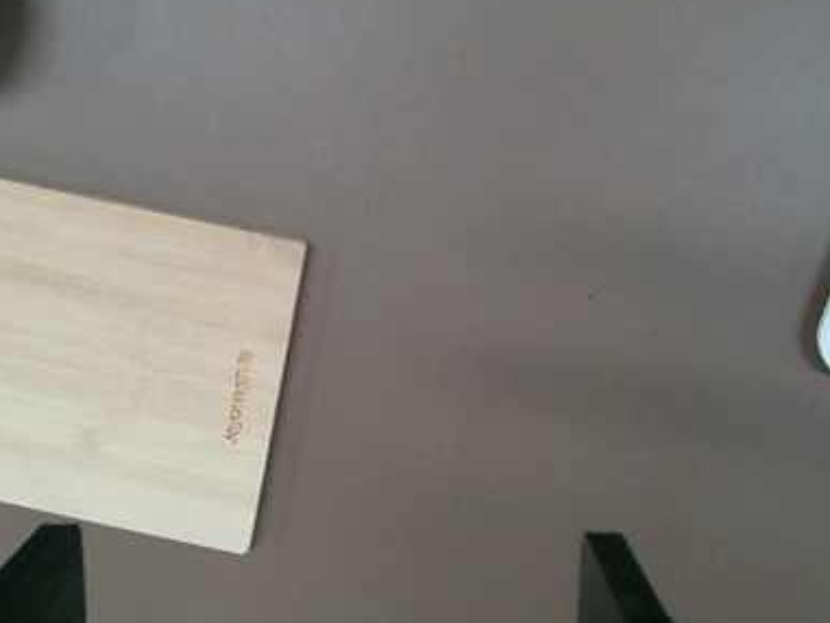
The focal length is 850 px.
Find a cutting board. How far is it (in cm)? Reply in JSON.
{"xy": [105, 338], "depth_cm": 59.0}
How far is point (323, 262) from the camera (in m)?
0.586
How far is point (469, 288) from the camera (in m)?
0.586
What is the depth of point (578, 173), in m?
0.570
